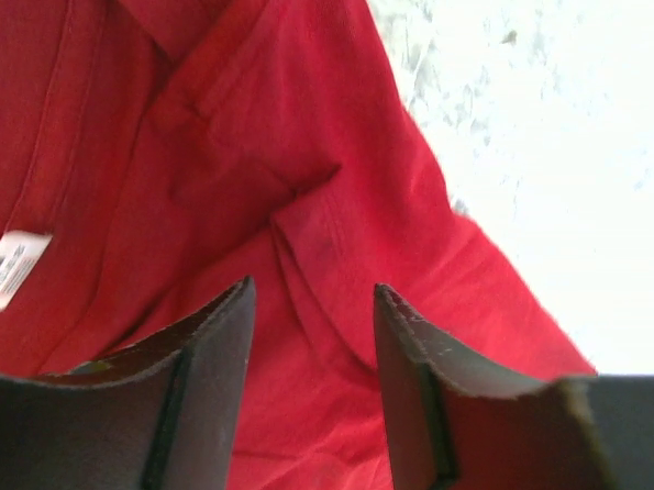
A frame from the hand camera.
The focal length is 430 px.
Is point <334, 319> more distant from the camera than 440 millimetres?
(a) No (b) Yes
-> a
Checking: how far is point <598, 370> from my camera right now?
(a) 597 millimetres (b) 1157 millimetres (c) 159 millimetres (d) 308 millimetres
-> a
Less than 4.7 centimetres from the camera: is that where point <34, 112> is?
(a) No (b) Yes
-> a
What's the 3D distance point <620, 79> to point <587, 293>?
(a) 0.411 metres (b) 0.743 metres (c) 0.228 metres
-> c
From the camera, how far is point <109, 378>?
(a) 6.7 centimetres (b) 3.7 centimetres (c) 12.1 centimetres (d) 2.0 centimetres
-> a
